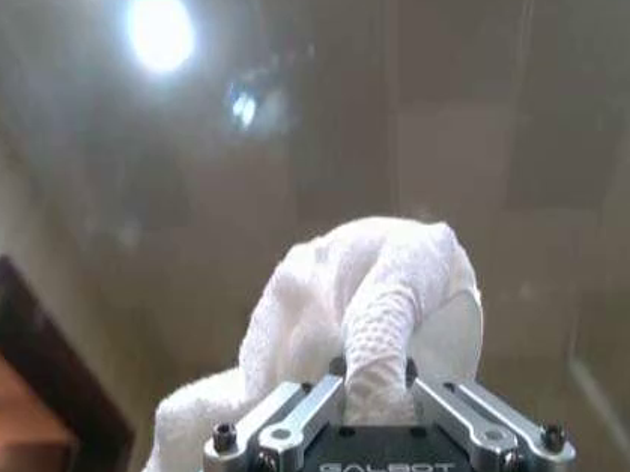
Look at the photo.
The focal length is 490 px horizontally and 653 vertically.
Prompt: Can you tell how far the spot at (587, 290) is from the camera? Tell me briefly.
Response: Around 1.40 meters.

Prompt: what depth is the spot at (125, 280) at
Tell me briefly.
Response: 1.47 meters, roughly.

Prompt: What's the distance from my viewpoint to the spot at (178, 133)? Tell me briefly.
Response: The depth is 1.18 meters.

